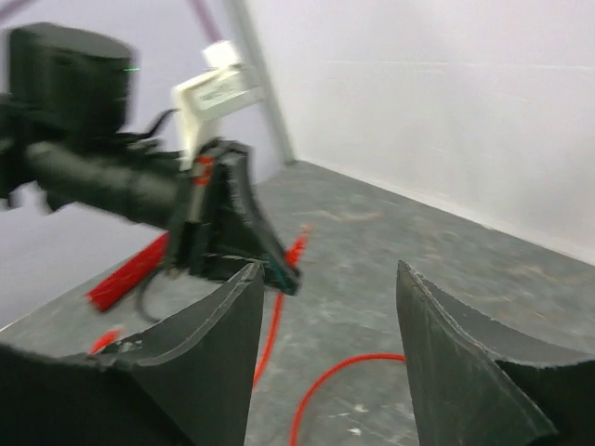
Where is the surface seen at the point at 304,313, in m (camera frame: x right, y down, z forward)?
(0.011, 0.125, 0.555)

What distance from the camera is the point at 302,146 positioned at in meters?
0.975

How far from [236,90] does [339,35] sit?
19.39 inches

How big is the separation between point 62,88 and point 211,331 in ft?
0.791

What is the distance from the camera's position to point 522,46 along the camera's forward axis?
43.4cm

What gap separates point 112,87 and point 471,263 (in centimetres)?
46.8

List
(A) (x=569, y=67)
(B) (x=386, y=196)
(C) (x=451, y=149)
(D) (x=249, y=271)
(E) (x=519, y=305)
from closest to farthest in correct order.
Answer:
(D) (x=249, y=271) < (A) (x=569, y=67) < (E) (x=519, y=305) < (C) (x=451, y=149) < (B) (x=386, y=196)

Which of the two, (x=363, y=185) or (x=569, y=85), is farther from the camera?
(x=363, y=185)

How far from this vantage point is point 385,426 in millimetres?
392

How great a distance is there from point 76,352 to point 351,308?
428 mm

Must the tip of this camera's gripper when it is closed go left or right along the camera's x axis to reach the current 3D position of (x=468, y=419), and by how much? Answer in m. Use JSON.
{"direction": "right", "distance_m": 0.018}

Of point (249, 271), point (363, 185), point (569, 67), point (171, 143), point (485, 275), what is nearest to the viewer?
point (249, 271)

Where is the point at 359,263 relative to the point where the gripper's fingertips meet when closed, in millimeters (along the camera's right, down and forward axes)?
(83, 44, 457)

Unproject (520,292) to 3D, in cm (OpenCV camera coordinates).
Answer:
(27.5, 8.6, 47.0)

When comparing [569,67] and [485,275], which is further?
[485,275]

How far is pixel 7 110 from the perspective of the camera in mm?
273

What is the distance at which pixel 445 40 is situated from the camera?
51.1cm

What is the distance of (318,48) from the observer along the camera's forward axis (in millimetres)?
737

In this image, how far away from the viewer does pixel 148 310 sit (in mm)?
669

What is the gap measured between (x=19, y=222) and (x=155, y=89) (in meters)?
0.352

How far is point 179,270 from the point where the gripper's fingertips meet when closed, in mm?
181

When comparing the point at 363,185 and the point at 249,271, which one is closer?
the point at 249,271

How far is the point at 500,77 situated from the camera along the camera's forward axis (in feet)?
1.556

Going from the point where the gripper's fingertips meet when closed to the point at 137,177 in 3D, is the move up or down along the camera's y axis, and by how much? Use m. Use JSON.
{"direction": "up", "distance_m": 0.049}

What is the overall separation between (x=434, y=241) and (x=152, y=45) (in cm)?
64.6

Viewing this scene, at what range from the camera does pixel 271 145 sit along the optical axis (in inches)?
39.82

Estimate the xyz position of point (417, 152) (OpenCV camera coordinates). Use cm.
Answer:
(20.3, -11.8, 65.8)
